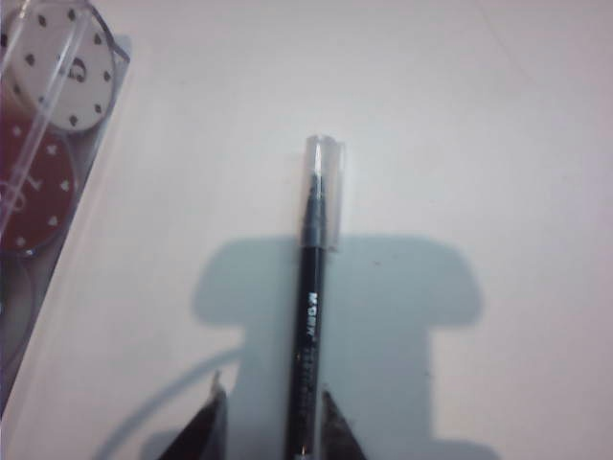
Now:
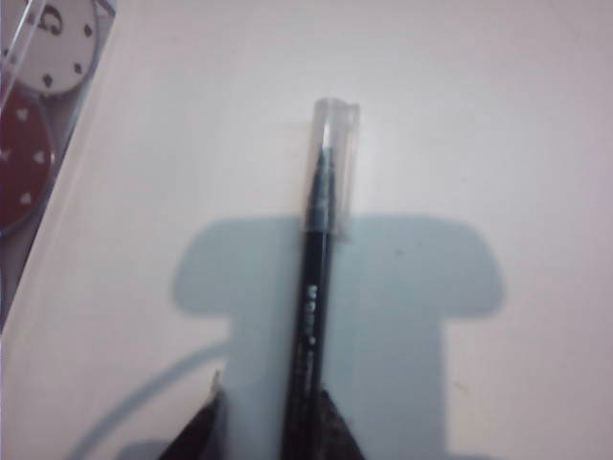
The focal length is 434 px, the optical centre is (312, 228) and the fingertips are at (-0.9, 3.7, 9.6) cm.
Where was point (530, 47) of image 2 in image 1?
[487, 88]
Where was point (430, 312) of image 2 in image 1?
[416, 321]
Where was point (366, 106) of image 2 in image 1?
[350, 140]
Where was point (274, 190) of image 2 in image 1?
[272, 212]
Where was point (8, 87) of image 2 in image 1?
[42, 128]
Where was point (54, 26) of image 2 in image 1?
[79, 74]
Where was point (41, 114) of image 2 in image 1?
[67, 149]
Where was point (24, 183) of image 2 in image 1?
[51, 208]
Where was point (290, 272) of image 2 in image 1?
[289, 282]
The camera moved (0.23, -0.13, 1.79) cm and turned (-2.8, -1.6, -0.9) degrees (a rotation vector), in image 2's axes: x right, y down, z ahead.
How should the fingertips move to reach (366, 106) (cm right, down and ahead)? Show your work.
Same point in image 1: (350, 140)
Lens distortion: small
Without the rotation = (350, 140) rotated by (2.8, 1.6, 0.9) degrees = (364, 118)
Shift in y = 118 − 106 = 12 px
Pixels from centre = 118 − 228 = -110 px
Depth = (focal length × move down − pixels from centre × move ahead) / shift = (434 × (-0.13) − (-110) × 1.79) / 12 = (-56.42 − (-196.9)) / 12 = 140.48 / 12 = 11.7 cm
Right of the camera = (x − centre x) × depth / focal length = (366 − 312) × 11.7 / 434 = 1.5 cm
Down from the camera = (y − centre y) × depth / focal length = (106 − 228) × 11.7 / 434 = -3.3 cm
From the fingertips = (right, down, depth) − fingertips = (1.5, -3.3, 11.7) − (-0.9, 3.7, 9.6) = (2.4, -7.0, 2.1) cm
Between the fingers? no
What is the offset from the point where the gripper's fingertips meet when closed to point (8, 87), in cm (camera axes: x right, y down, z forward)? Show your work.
Same point in image 1: (42, 128)
Lens distortion: small
Without the rotation = (42, 128) rotated by (2.8, 1.6, 0.9) degrees = (57, 103)
Shift in x = 57 − 8 = 49 px
Pixels from centre = 57 − 312 = -255 px
Depth = (focal length × move right − pixels from centre × move ahead) / shift = (434 × 0.23 − (-255) × 1.79) / 49 = (99.82 − (-456.45)) / 49 = 556.27 / 49 = 11.4 cm
Right of the camera = (x − centre x) × depth / focal length = (8 − 312) × 11.4 / 434 = -8.0 cm
Down from the camera = (y − centre y) × depth / focal length = (87 − 228) × 11.4 / 434 = -3.7 cm
From the fingertips = (right, down, depth) − fingertips = (-8.0, -3.7, 11.4) − (-0.9, 3.7, 9.6) = (-7.1, -7.4, 1.8) cm
Between the fingers? no
